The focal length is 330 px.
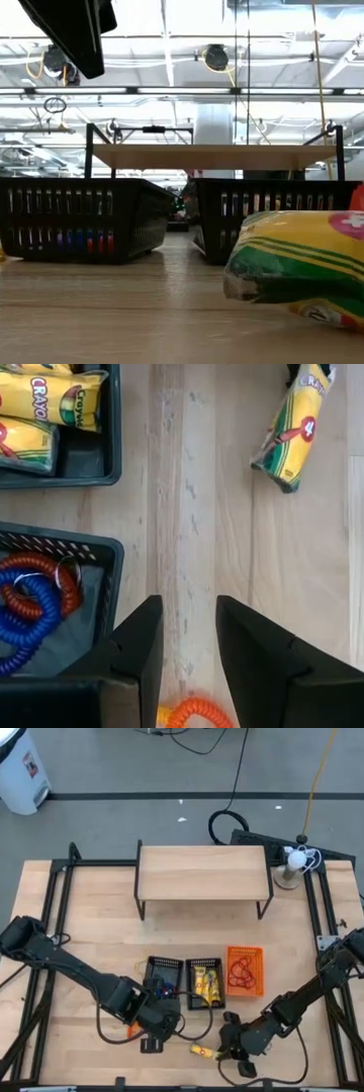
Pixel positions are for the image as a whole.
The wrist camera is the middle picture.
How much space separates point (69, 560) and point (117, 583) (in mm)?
55

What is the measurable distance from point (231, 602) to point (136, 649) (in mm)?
40

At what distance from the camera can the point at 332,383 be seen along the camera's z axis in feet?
0.79

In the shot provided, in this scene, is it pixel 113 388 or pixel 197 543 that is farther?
pixel 197 543

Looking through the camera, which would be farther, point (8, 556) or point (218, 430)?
point (218, 430)

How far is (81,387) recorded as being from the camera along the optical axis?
18.0 centimetres

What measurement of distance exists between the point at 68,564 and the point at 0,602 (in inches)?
1.89

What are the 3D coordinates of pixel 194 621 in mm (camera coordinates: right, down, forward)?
(8, 51, 222)

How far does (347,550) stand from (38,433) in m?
0.22

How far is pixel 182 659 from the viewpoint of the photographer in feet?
0.72

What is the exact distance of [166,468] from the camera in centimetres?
22.6

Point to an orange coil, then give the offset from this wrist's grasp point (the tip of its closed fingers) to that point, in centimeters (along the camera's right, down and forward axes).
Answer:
(196, 709), offset (0.7, 8.5, 10.0)

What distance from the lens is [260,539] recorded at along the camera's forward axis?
0.23 meters

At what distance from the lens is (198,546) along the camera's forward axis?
225 millimetres

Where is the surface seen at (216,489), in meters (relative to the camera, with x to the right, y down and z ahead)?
(0.024, -0.039, 0.228)

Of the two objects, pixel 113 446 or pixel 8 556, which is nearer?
pixel 113 446

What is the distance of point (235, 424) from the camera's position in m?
0.23

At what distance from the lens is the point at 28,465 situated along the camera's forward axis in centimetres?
19.7
